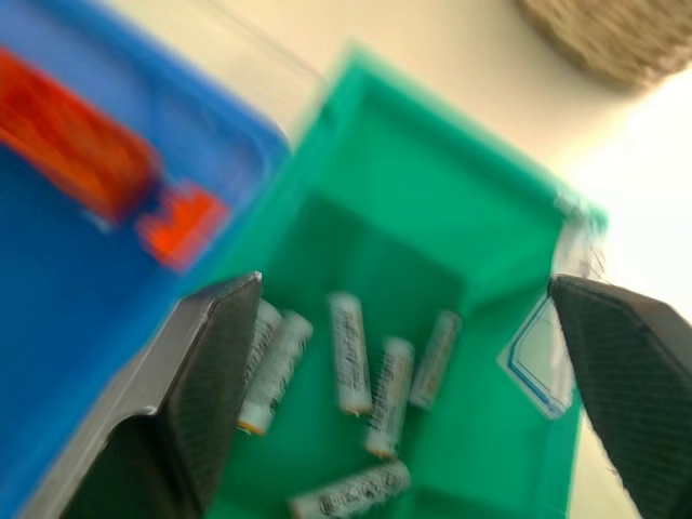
**Question:** i wonder if the batteries @ (351, 351) is wider than 30 millimeters
Reply YES or NO.
**Answer:** NO

**Question:** Camera-to-batteries @ (351, 351) range? (Unit: millimetres)
**Answer:** 194

